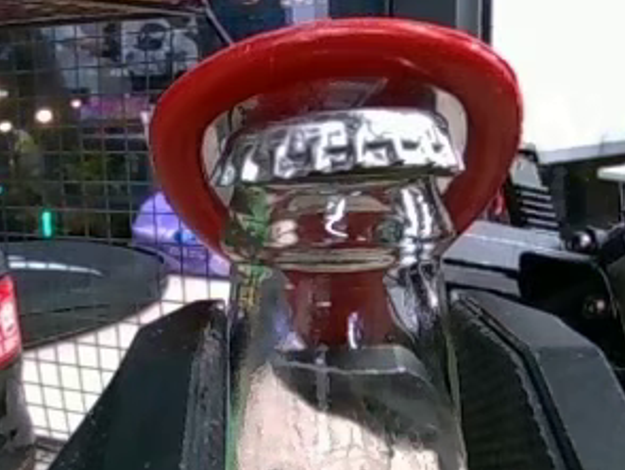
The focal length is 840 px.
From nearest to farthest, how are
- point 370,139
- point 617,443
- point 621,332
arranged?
point 617,443 → point 370,139 → point 621,332

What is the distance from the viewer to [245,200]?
9.6cm

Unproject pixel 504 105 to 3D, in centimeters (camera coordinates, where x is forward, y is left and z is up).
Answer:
(9.8, -2.2, 1.5)

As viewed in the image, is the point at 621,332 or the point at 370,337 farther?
the point at 621,332

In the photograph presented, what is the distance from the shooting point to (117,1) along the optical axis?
30.2 cm

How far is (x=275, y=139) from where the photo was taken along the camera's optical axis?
0.300 feet

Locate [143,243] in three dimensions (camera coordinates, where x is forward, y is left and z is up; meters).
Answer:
(0.761, 0.154, -0.008)

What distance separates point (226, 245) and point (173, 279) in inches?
25.50

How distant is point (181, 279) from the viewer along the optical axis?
740 mm

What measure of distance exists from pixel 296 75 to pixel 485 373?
0.122 feet

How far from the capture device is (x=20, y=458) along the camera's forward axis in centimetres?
37.1

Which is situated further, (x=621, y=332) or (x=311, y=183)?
(x=621, y=332)

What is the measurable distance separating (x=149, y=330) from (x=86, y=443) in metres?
0.023

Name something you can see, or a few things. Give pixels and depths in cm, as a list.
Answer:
- crimped metal cap [343, 158]: 8.8 cm

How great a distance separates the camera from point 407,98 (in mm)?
95

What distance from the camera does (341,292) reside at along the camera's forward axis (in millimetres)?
92

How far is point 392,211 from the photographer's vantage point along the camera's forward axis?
0.092 metres
